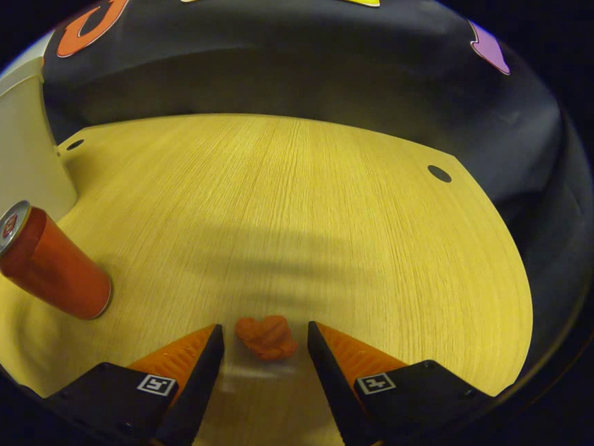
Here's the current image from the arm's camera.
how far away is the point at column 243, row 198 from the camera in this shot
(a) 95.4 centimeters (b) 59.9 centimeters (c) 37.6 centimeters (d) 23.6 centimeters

(d) 23.6 centimeters

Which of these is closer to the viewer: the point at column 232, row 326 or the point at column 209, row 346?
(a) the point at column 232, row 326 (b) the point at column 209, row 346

(b) the point at column 209, row 346

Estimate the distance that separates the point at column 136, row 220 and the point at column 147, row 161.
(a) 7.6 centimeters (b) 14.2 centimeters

(b) 14.2 centimeters

